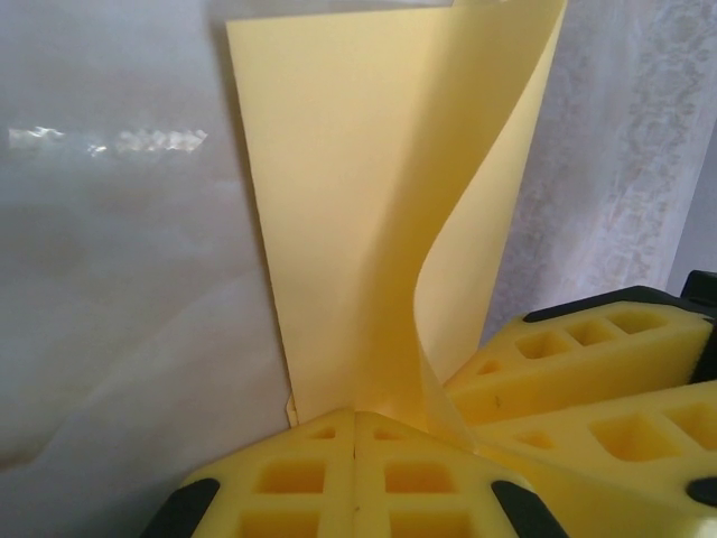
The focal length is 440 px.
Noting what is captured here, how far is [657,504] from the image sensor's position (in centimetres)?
5.4

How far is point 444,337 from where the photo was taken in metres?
0.091

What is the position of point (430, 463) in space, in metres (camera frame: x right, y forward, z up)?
(0.013, 0.071, -0.031)

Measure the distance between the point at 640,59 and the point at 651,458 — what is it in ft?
0.606

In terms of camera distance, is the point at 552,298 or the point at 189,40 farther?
the point at 552,298

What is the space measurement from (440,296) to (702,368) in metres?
0.053

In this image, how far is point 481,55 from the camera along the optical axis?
0.081m

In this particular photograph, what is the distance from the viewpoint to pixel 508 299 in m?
0.144

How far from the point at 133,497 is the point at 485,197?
0.260 feet

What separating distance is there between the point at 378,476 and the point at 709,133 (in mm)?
503

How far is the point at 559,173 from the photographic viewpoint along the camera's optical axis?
14.9 centimetres

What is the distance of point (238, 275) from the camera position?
6.4 cm

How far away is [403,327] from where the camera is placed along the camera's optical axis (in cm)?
9.1

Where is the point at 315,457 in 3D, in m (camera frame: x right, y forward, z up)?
(-0.006, 0.071, -0.030)

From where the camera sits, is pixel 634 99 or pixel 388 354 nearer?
pixel 388 354

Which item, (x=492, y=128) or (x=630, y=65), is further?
(x=630, y=65)

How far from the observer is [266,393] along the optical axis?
0.075 metres

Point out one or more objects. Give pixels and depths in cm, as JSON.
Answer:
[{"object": "sheet", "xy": [336, 224], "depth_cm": 7.2}]
